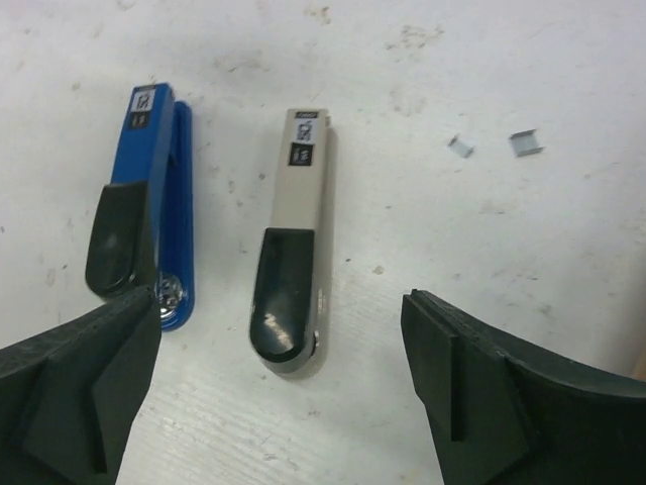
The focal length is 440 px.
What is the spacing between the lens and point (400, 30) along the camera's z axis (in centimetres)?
30.0

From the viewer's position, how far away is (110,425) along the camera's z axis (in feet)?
0.341

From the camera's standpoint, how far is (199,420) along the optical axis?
24.2 centimetres

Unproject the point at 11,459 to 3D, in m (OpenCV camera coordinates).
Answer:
(-0.050, 0.035, 0.065)

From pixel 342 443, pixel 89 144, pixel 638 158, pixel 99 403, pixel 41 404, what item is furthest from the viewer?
pixel 89 144

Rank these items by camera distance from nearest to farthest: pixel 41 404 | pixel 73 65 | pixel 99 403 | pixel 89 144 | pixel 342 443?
1. pixel 41 404
2. pixel 99 403
3. pixel 342 443
4. pixel 89 144
5. pixel 73 65

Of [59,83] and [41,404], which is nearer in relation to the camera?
[41,404]

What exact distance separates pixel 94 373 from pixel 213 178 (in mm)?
201

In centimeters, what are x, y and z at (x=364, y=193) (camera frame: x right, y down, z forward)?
(2.5, -3.0, 27.0)

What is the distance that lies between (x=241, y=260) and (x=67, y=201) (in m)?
0.134

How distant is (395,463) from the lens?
0.752 ft

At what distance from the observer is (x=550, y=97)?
27.7 centimetres

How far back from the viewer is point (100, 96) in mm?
308

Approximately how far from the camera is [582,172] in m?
0.263

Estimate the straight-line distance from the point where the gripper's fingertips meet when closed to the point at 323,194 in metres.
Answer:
0.096

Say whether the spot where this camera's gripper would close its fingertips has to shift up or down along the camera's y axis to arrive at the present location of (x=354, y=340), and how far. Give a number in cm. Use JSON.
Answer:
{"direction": "down", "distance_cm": 3.7}

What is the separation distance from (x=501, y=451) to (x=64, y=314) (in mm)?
268

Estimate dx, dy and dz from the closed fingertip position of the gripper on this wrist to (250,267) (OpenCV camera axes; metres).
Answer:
(-0.029, -0.003, 0.115)

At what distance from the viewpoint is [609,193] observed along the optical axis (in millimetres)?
258

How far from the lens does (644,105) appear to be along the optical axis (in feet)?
0.886

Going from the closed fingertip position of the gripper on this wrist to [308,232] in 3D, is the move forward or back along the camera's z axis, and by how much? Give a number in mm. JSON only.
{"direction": "forward", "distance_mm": 66}

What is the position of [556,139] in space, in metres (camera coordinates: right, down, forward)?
(0.138, -0.061, 0.269)

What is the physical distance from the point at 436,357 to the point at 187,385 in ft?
0.579

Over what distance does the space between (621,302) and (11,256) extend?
0.371 metres

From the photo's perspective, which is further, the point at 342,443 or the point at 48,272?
the point at 48,272

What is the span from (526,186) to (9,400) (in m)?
0.265

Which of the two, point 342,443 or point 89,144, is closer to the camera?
point 342,443
